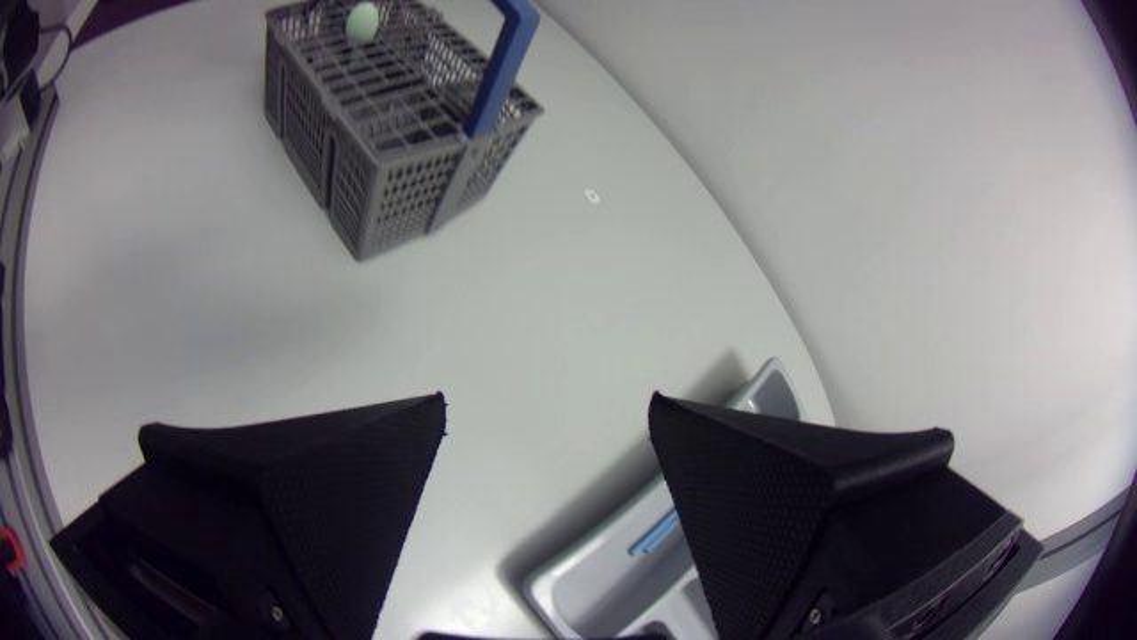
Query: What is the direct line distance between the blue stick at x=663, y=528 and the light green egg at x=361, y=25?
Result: A straight line from the blue stick at x=663, y=528 to the light green egg at x=361, y=25 would be 46.9 cm long.
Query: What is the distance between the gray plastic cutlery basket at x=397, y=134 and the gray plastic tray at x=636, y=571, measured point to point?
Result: The vector from the gray plastic cutlery basket at x=397, y=134 to the gray plastic tray at x=636, y=571 has a length of 37.0 cm.
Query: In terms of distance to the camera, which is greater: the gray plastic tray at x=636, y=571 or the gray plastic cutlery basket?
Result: In terms of distance to the camera, between the gray plastic tray at x=636, y=571 and the gray plastic cutlery basket the larger belongs to the gray plastic tray.
